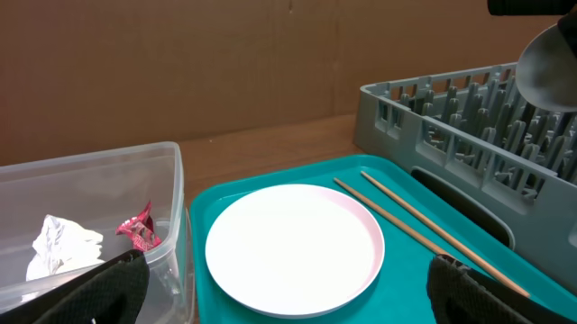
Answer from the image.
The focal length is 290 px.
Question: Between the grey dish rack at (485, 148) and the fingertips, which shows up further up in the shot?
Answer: The grey dish rack at (485, 148).

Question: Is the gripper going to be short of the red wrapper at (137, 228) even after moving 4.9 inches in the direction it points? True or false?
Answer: True.

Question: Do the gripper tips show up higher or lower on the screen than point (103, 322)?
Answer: Higher.

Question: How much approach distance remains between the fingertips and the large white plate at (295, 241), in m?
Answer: 0.182

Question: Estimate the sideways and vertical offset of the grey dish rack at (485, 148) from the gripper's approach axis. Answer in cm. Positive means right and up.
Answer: [20.9, -4.9]

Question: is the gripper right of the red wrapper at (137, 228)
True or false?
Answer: True.

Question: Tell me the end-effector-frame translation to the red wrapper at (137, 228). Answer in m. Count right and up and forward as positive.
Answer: [-0.151, -0.114, 0.161]

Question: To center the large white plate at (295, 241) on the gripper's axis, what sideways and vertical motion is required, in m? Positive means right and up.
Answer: [0.007, -0.148]

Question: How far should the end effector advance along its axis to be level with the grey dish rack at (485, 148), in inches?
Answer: 8.4

